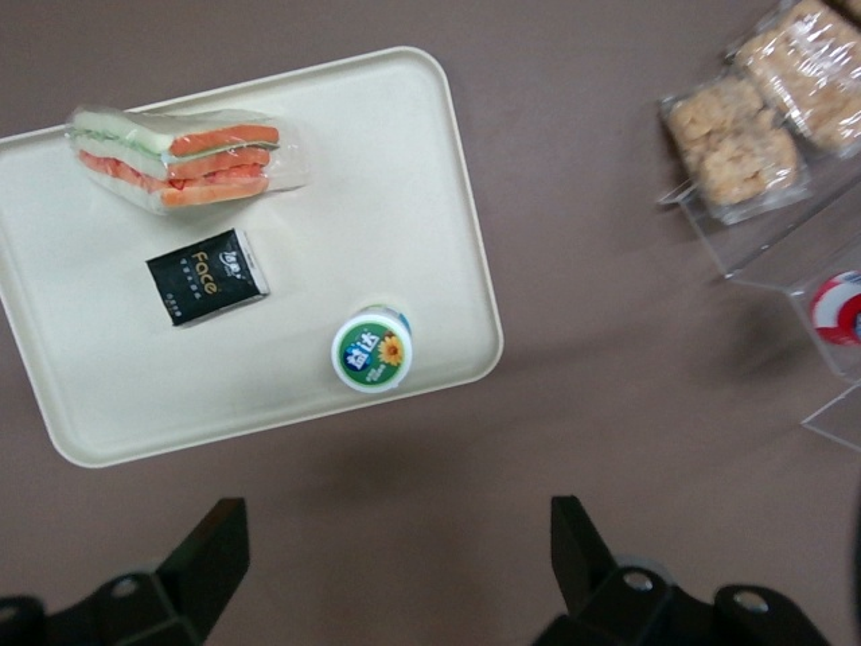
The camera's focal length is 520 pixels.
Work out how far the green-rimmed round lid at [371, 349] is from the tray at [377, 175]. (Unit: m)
0.153

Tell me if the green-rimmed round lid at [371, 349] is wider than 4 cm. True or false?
True

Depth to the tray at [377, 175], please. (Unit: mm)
412

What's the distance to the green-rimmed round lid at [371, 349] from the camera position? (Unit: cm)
33.9

